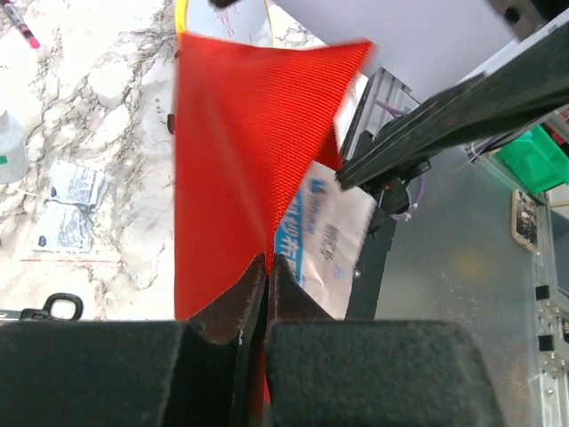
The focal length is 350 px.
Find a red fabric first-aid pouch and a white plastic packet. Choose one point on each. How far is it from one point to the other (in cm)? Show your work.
Red fabric first-aid pouch: at (258, 107), depth: about 13.1 cm
White plastic packet: at (80, 186), depth: about 37.3 cm
Gap across the image: about 21.2 cm
Depth gap = 37.3 - 13.1 = 24.2 cm
Distance = sqrt(gap across the image^2 + depth gap^2) = sqrt(21.2^2 + 24.2^2) = 32.2 cm
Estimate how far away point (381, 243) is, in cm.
57.1
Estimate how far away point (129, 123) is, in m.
0.442
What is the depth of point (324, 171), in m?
0.160
